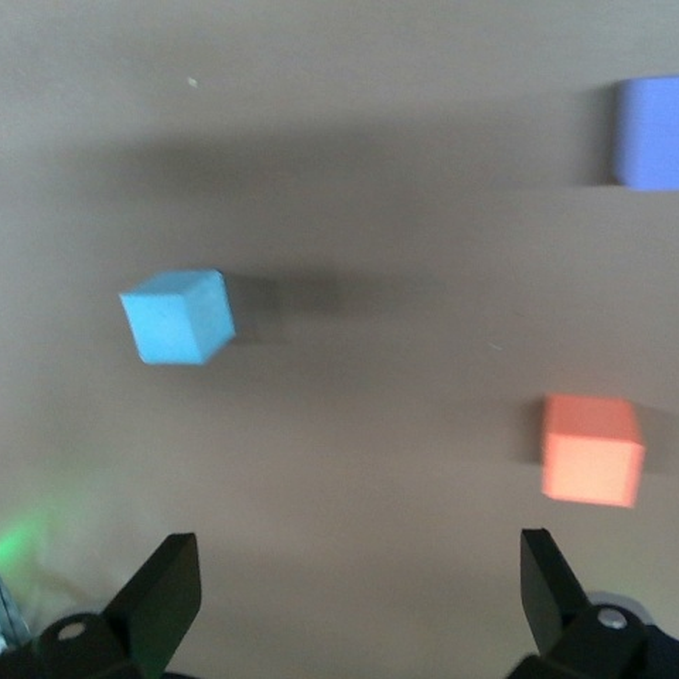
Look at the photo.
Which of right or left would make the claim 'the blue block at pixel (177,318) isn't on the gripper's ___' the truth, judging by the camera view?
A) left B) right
B
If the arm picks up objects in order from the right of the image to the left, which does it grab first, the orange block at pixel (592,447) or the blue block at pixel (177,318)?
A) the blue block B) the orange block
B
